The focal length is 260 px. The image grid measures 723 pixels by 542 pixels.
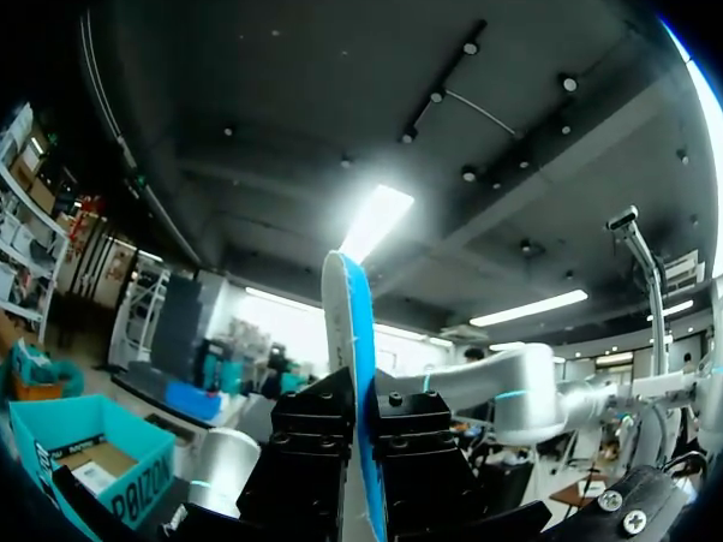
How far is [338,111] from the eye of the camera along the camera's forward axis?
1.646 meters

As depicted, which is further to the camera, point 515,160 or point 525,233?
point 525,233

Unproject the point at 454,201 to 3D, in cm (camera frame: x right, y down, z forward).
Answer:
(87.8, -66.3, 223.2)

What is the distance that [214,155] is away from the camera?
215.3 centimetres

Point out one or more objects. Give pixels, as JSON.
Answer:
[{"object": "insole", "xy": [350, 345]}]

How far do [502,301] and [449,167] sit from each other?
8.339ft

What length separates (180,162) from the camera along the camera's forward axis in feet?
7.317

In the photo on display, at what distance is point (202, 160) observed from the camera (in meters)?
2.216

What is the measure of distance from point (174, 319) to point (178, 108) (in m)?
1.973

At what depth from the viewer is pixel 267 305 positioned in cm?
438.4

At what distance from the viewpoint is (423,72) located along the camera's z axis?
1.241 m

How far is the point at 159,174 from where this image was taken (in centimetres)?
207.7

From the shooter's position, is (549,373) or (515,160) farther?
(515,160)

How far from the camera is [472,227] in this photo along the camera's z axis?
2140mm

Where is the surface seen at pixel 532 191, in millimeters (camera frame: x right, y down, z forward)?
(1280, -607, 1527)

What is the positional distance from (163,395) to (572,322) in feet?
18.698

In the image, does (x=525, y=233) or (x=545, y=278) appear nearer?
(x=525, y=233)

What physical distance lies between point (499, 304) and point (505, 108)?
3.138 m
